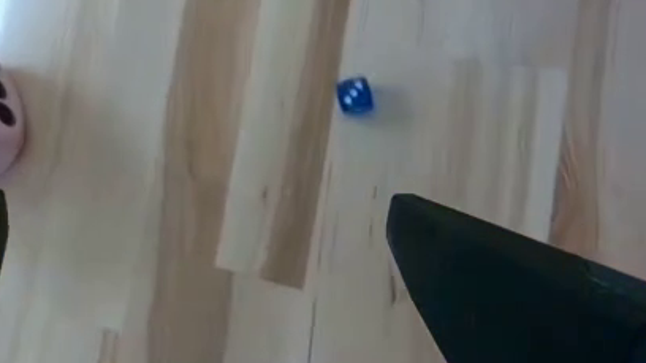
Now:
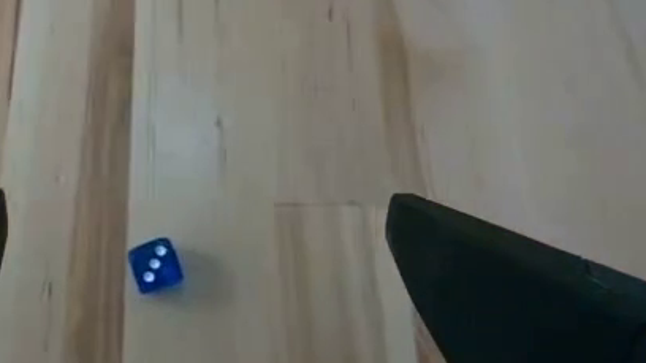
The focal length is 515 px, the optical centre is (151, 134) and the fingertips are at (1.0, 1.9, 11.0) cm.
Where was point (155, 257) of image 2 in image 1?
[354, 89]
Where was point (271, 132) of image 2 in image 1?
[465, 4]
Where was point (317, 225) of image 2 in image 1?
[489, 78]
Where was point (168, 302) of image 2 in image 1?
[362, 121]
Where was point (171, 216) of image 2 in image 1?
[372, 62]
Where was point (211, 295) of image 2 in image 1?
[395, 119]
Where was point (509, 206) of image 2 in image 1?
out of view
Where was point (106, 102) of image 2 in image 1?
out of view
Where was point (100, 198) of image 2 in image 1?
[322, 48]
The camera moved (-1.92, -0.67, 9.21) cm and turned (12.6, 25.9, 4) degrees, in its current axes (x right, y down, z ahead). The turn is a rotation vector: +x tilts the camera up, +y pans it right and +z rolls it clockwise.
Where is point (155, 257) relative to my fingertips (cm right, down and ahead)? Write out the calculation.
Same point in image 1: (354, 89)
Lens distortion: small
Without the rotation = (354, 89) rotated by (-12.6, -25.9, -4) degrees = (112, 199)
Parallax in y = 199 - 257 = -58 px
Pixels from centre = 199 - 134 = 65 px
Depth = (focal length * move down - pixels from centre * move ahead) / parallax = (515 * (-0.67) - 65 * 9.21) / (-58) = (-345.05 - 598.65) / (-58) = -943.7 / (-58) = 16.3 cm
Right of the camera = (x - centre x) * depth / focal length = (155 - 151) * 16.3 / 515 = 0.1 cm
Down from the camera = (y - centre y) * depth / focal length = (257 - 134) * 16.3 / 515 = 3.9 cm
Offset = (right, down, depth) - fingertips = (0.1, 3.9, 16.3) - (1.0, 1.9, 11.0) = (-0.9, 2.0, 5.3) cm
Between the fingers? no
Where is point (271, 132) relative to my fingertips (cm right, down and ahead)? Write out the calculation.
Same point in image 1: (465, 4)
Lens distortion: small
Without the rotation = (465, 4) rotated by (-12.6, -25.9, -4) degrees = (191, 121)
Parallax in x = 191 - 271 = -80 px
Pixels from centre = 191 - 151 = 40 px
Depth = (focal length * move right - pixels from centre * move ahead) / parallax = (515 * (-1.92) - 40 * 9.21) / (-80) = (-988.8 - 368.4) / (-80) = -1357.2 / (-80) = 17.0 cm
Right of the camera = (x - centre x) * depth / focal length = (271 - 151) * 17.0 / 515 = 4.0 cm
Down from the camera = (y - centre y) * depth / focal length = (132 - 134) * 17.0 / 515 = -0.1 cm
Offset = (right, down, depth) - fingertips = (4.0, -0.1, 17.0) - (1.0, 1.9, 11.0) = (3.0, -2.0, 6.0) cm
Between the fingers? no
